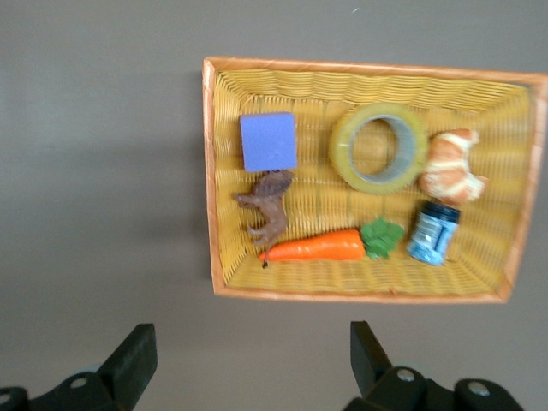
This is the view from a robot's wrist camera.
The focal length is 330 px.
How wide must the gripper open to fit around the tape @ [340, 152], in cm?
Around 11.7 cm

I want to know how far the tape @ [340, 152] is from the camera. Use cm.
Around 39.2 cm

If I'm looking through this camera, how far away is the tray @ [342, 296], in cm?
Around 41.3 cm

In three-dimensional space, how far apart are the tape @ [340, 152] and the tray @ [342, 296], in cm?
Around 17.7 cm

